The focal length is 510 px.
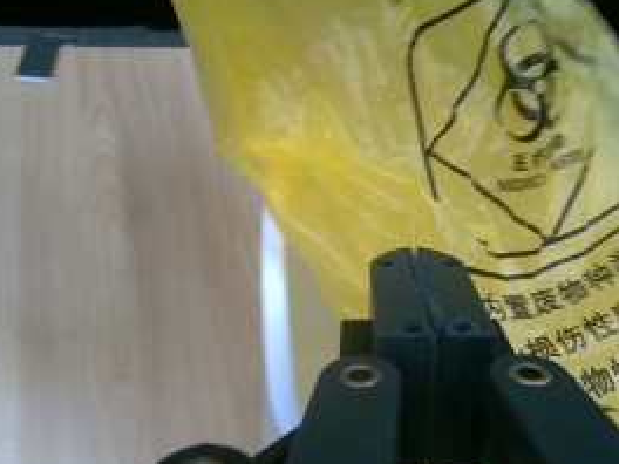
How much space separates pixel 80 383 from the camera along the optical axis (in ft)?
0.83

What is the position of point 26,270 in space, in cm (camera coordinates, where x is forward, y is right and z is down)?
(28.6, -14.8, 2.1)

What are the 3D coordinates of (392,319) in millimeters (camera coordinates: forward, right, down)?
(80, 13, 14)

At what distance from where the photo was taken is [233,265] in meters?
0.31

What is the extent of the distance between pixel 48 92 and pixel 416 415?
372mm

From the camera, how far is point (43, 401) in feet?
0.81

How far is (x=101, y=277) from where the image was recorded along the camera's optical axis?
0.29 m

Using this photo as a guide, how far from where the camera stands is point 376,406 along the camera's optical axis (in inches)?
2.40

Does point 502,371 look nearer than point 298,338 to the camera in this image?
Yes

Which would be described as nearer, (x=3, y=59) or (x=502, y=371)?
(x=502, y=371)

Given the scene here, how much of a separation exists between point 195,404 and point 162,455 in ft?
0.09

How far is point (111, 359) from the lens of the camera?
26.2 cm

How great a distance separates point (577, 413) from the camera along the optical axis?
0.06 meters

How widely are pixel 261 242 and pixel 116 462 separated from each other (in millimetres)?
141

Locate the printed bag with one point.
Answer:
(528,146)

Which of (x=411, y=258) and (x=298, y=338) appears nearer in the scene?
(x=411, y=258)

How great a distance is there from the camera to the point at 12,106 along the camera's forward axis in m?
0.36

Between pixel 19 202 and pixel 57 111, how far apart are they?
3.14 inches
